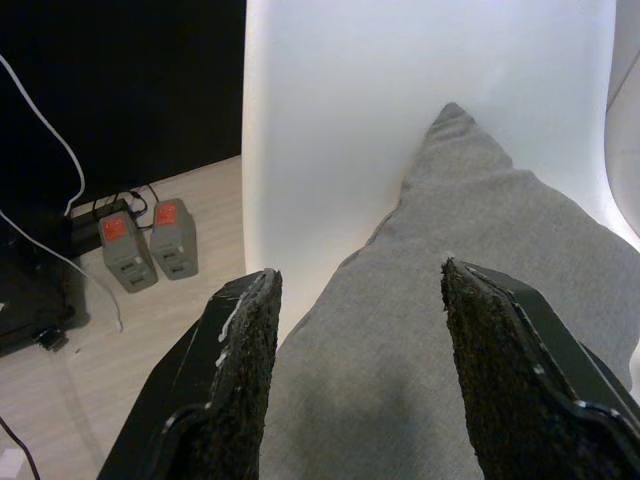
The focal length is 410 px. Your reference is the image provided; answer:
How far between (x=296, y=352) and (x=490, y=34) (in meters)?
0.310

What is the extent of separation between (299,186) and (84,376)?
0.732 metres

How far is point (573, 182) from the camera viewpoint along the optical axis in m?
0.425

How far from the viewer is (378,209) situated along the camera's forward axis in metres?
0.392

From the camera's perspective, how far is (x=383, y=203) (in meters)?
0.392

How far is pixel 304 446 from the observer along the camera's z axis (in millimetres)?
247

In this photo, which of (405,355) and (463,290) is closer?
(463,290)

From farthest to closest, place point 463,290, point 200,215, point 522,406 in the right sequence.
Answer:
point 200,215
point 463,290
point 522,406

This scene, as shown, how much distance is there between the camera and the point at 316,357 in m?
0.282

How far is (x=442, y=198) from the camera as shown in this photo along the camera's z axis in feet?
1.103

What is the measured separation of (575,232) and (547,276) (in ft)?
0.179

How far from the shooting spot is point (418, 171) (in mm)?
370

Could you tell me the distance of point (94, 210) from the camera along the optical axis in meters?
0.985

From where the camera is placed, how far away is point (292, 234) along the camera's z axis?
380mm

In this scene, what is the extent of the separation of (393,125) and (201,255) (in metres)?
0.700

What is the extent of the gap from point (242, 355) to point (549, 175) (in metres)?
0.435

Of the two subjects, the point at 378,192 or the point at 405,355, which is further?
the point at 378,192

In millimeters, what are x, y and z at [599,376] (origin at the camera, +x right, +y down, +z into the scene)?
(42, 21, 62)

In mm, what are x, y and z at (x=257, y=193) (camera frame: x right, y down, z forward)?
(-55, -40, 342)

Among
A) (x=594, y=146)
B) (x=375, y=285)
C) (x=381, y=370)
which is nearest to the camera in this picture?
(x=381, y=370)

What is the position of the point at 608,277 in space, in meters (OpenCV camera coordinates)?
(0.217, 0.027, 0.305)

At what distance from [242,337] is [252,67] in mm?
258
